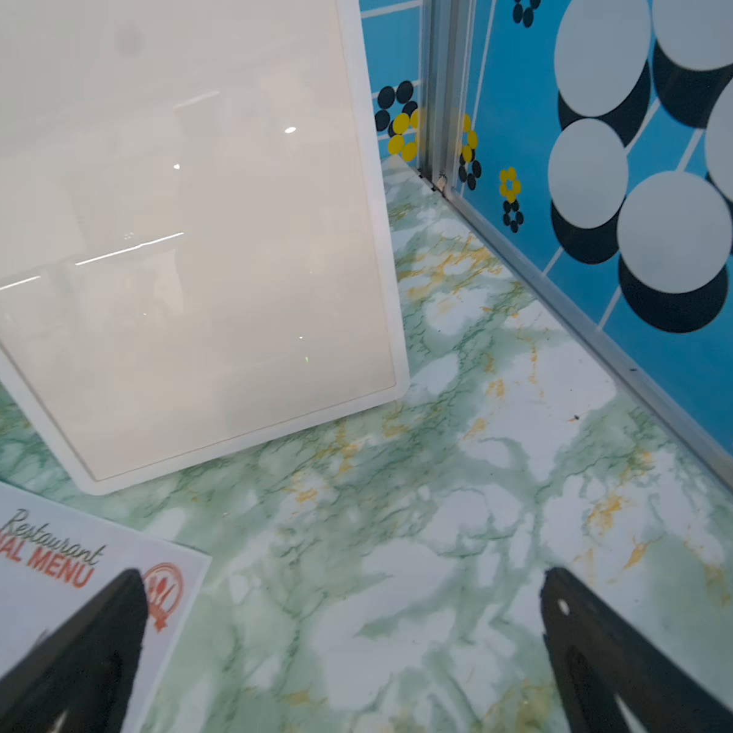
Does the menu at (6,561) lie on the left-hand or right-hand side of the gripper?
left
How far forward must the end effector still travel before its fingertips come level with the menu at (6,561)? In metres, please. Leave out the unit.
0.109
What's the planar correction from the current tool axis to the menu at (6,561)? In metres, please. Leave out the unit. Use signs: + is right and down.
[-0.203, 0.129]
